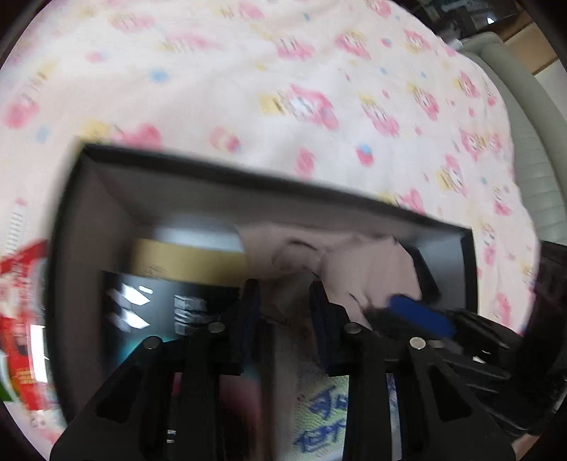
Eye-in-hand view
- depth at the spot at pixel x=344, y=207 (mm): 115
- lens-to-spot at pixel x=267, y=154 distance (mm): 195
- range to the spot at pixel x=301, y=233 (mm): 146
- depth of the spot at pixel x=461, y=285 (mm): 158
- depth order the spot at pixel x=263, y=142 vs the spot at pixel x=220, y=178 - farther: spot at pixel x=263, y=142
- measured depth of the spot at pixel x=390, y=261 (mm): 162
- spatial distance the spot at pixel x=390, y=261 to the spot at pixel x=220, y=178 (mm): 144
